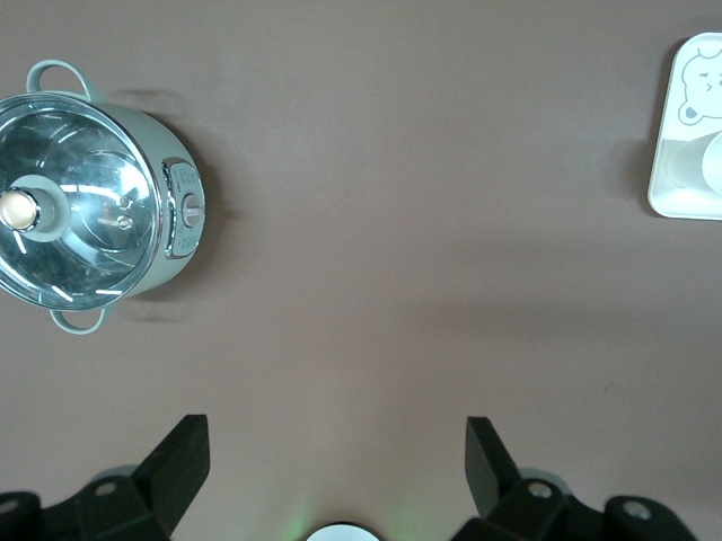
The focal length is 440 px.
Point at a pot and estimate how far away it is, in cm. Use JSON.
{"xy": [95, 202], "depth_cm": 53.9}
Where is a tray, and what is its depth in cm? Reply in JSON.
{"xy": [690, 135], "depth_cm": 55.2}
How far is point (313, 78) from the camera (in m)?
0.566
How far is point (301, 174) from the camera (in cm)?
59.3
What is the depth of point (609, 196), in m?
0.576
